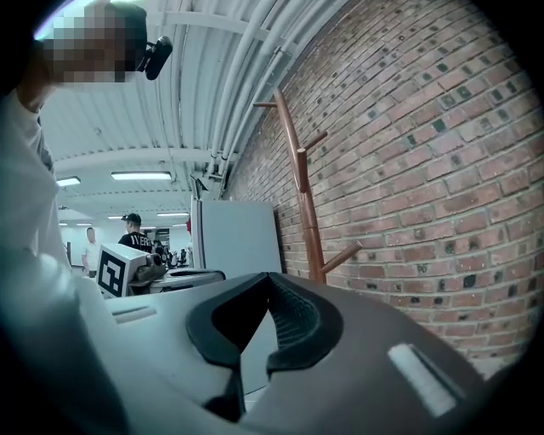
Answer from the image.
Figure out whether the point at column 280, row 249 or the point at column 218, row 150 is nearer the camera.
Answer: the point at column 280, row 249
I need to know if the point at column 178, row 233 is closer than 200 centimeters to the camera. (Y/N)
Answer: N
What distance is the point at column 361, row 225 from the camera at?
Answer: 44.6 centimeters
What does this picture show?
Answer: A fisheye view over a gripper's dark jaws shows a room with a brick wall, a wooden rack with pegs, a person in a light top close by on the left, and other people in the background.
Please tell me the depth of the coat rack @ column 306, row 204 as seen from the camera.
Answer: 25.9 centimeters
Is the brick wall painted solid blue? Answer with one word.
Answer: No
